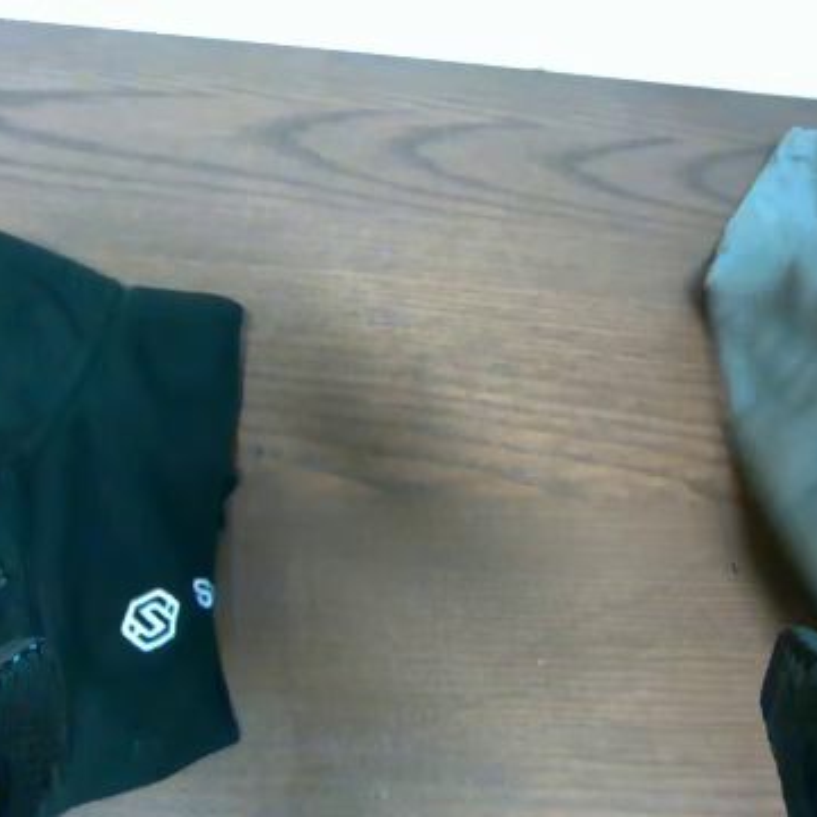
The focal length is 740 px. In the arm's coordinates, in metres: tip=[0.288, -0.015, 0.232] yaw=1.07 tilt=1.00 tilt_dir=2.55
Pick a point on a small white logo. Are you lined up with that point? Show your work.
Small white logo: at (148, 627)
Going straight down, the gripper lands at: (311, 793)
Error right in the image: about -0.070 m
Error up in the image: about 0.054 m
Image right, in the arm's axes = (cos(yaw), sin(yaw)) = (cos(1.07), sin(1.07)) = (0.480, 0.877)
Image up, in the arm's axes = (-sin(yaw), cos(yaw)) = (-0.877, 0.480)
Move = error right * image right + error up * image up = -0.070 * (0.480, 0.877) + 0.054 * (-0.877, 0.480) = (-0.081, -0.035) m
Target = tip + move = (0.288, -0.015) + (-0.081, -0.035) = (0.207, -0.050) m
Length of the move = sqrt((-0.081)^2 + (-0.035)^2) = 0.088 m
Lined up (within 0.02 m)? 0.088 >= 0.02, so no
